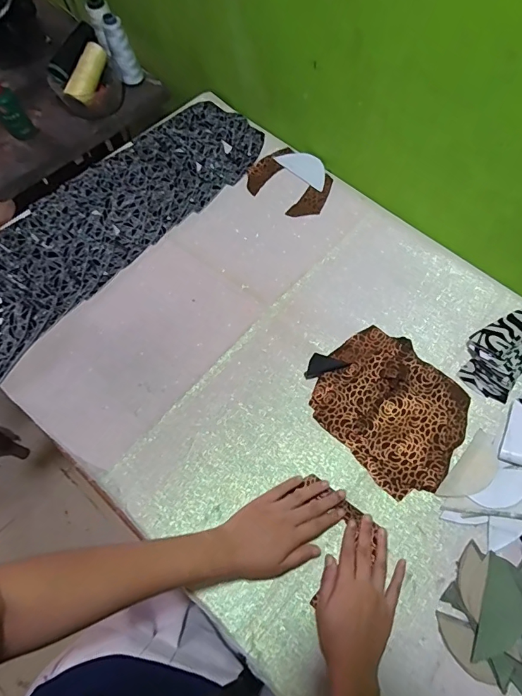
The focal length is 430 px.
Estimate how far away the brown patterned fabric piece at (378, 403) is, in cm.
56.7
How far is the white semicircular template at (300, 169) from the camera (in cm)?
75.3
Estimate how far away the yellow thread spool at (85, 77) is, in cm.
77.5
